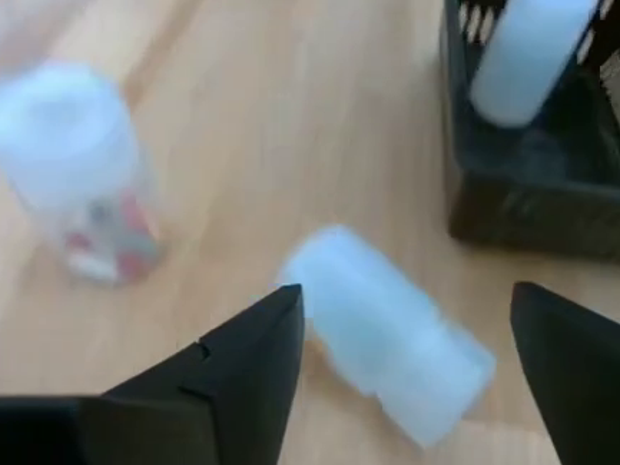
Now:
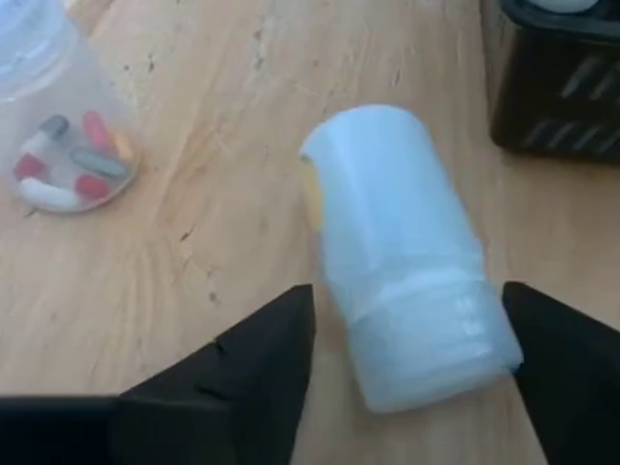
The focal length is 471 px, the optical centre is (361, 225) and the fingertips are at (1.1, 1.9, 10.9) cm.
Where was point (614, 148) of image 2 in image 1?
[540, 244]
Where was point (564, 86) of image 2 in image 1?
[500, 207]
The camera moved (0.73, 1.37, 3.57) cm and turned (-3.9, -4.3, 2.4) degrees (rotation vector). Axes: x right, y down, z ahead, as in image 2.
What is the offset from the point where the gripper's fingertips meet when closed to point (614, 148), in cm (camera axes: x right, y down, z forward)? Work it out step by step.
Match in image 1: (540, 244)
Lens distortion: small
Without the rotation = (540, 244) rotated by (3.9, 4.3, -2.4) degrees = (582, 204)
Parallax in y = 204 - 148 = 56 px
Pixels from centre = 204 - 225 = -21 px
Depth = (focal length × move down - pixels from centre × move ahead) / parallax = (471 × 1.37 - (-21) × 3.57) / 56 = (645.27 - (-74.97)) / 56 = 720.24 / 56 = 12.9 cm
Right of the camera = (x - centre x) × depth / focal length = (614 - 361) × 12.9 / 471 = 6.9 cm
Down from the camera = (y - centre y) × depth / focal length = (148 - 225) × 12.9 / 471 = -2.1 cm
Offset = (right, down, depth) - fingertips = (6.9, -2.1, 12.9) - (1.1, 1.9, 10.9) = (5.8, -4.0, 2.0) cm
Between the fingers? no
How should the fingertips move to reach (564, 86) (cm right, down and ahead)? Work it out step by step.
Match in image 1: (500, 207)
Lens distortion: small
Without the rotation = (500, 207) rotated by (3.9, 4.3, -2.4) degrees = (539, 167)
Parallax in y = 167 - 86 = 81 px
Pixels from centre = 167 - 225 = -58 px
Depth = (focal length × move down - pixels from centre × move ahead) / parallax = (471 × 1.37 - (-58) × 3.57) / 81 = (645.27 - (-207.06)) / 81 = 852.33 / 81 = 10.5 cm
Right of the camera = (x - centre x) × depth / focal length = (564 - 361) × 10.5 / 471 = 4.5 cm
Down from the camera = (y - centre y) × depth / focal length = (86 - 225) × 10.5 / 471 = -3.1 cm
Offset = (right, down, depth) - fingertips = (4.5, -3.1, 10.5) - (1.1, 1.9, 10.9) = (3.4, -5.0, -0.4) cm
Between the fingers? no
